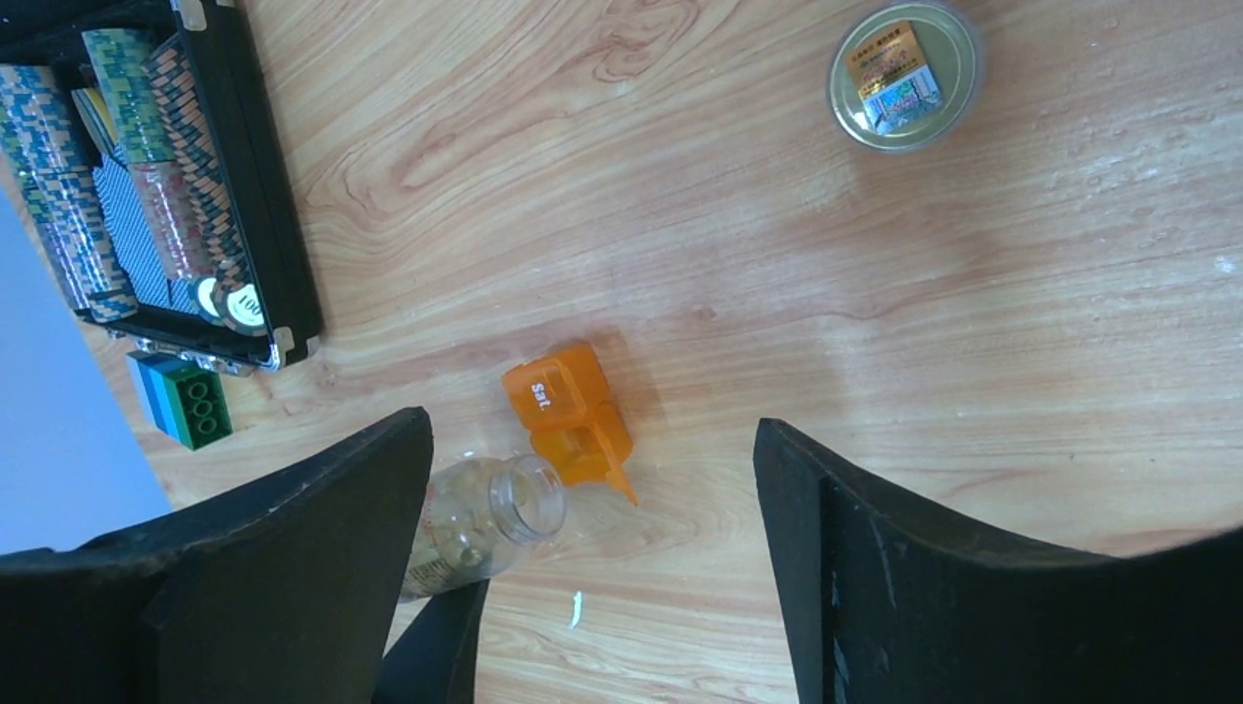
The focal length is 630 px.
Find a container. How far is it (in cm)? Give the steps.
Pixel: (908, 62)
Edge pixels: (841, 43), (969, 107)
Size in pixels = √((969 − 841)² + (107 − 43)²) = 143 px
Physical size ≈ 3.8 cm
Distance from the camera = focal length × physical size / size in pixels = 630 × 3.8 / 143 = 16.7 cm
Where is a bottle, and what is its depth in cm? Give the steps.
Pixel: (494, 505)
Edge pixels: (457, 464), (492, 575)
Size in pixels = √((492 − 457)² + (575 − 464)²) = 116 px
Physical size ≈ 4.9 cm
Distance from the camera = focal length × physical size / size in pixels = 630 × 4.9 / 116 = 26.6 cm
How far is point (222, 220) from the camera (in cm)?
34.3
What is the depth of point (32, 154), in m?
0.420
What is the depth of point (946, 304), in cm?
19.6
